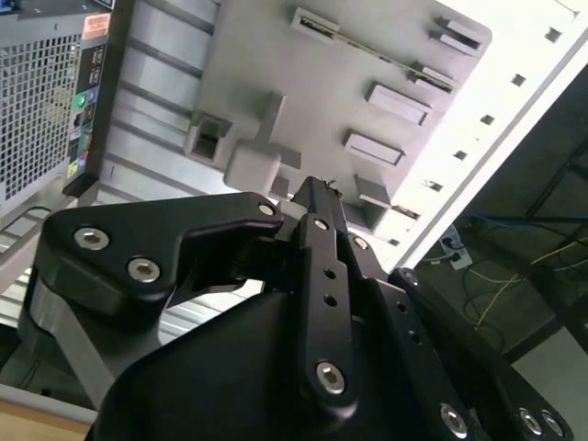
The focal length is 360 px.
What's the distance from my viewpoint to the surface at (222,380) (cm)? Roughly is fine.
Somewhere near 6 cm.
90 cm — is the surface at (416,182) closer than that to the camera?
yes
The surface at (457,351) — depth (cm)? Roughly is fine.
Estimated at 10 cm.
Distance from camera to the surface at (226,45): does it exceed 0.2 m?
yes
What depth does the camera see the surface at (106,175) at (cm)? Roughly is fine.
Somewhere near 39 cm.
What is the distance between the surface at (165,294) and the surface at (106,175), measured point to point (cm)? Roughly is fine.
About 37 cm apart.
